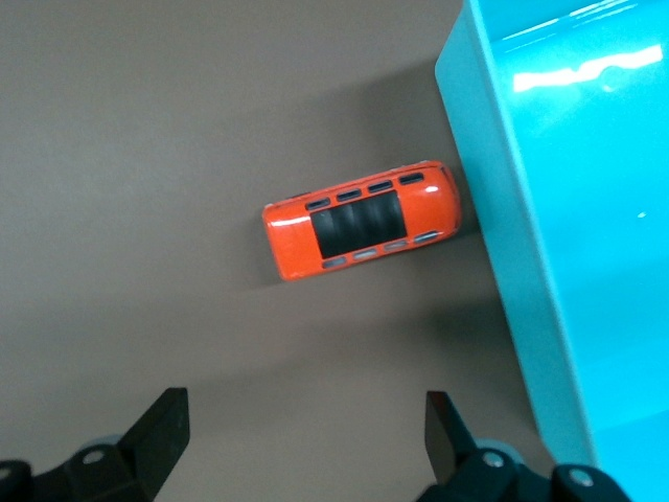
How far from the camera would you say the point at <587, 480> is? 9.3 cm
Distance of the point at <189, 137> from camera < 40 cm? Yep
5 cm: is the point at <134, 463> farther than that from the camera? Yep
How much distance separates the camera from the point at <94, 51>? 26.3 cm
How far away from the viewer does the point at <448, 361> sit? 29.9 cm
Compute the depth of the point at <363, 35> in camera coordinates. 26.5 cm
Depth estimate for the point at <272, 275>, please. 28.7 cm
What is the Euclidean distance between the point at <587, 480> and the point at <272, 275>? 22.3 cm
